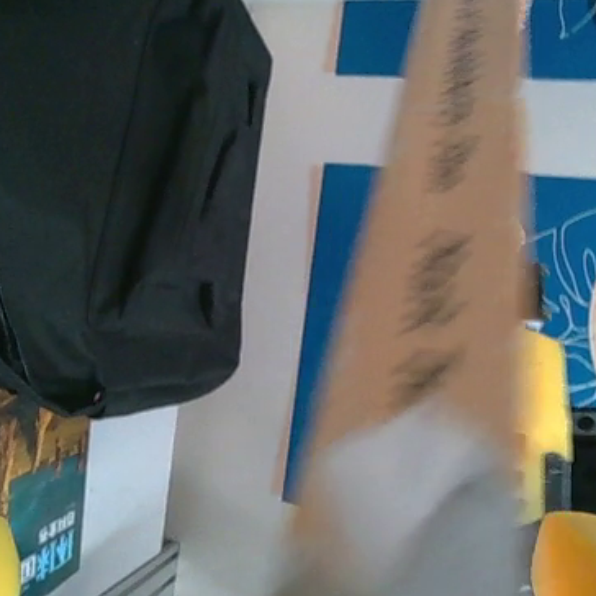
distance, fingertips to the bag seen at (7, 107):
25.8cm
